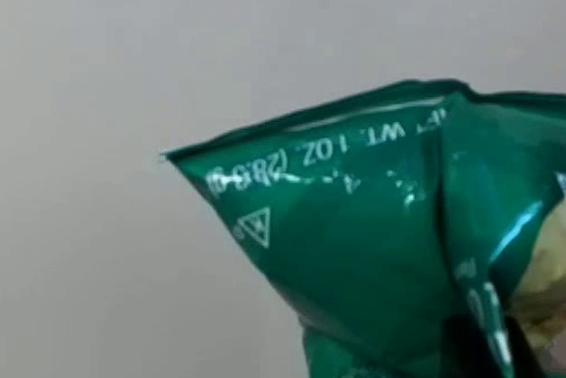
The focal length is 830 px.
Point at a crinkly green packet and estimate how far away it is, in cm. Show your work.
Pixel: (427, 202)
Edge pixels: (453, 81), (539, 347)
Apparent size = sqrt((539 - 453)**2 + (347 - 81)**2) = 280 px
Real size ~ 5.3 cm
Distance = focal length * real size / apparent size = 830 * 5.3 / 280 = 15.7 cm
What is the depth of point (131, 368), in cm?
33.3
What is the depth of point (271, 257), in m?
0.153
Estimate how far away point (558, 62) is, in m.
0.286
